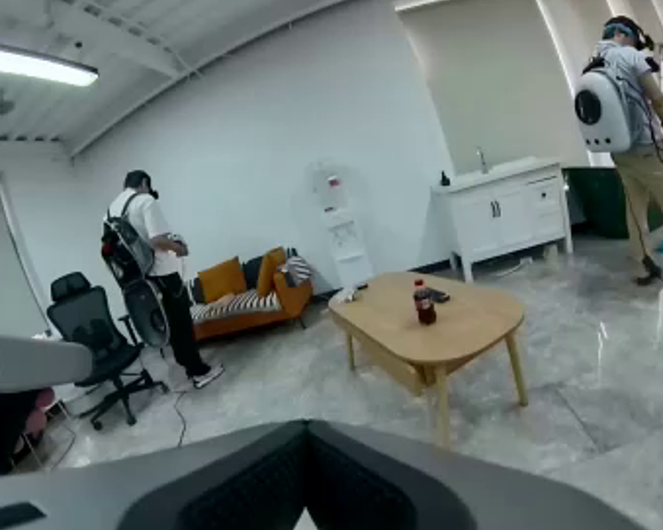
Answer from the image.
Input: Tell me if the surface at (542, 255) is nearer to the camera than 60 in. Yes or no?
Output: no
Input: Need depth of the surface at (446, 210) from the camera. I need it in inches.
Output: about 91.9 in
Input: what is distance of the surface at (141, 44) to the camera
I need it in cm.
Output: about 202.1 cm
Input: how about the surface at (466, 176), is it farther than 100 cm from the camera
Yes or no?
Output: yes
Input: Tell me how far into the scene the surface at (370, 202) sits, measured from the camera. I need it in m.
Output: about 2.705 m
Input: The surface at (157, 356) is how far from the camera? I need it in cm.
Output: about 282.2 cm
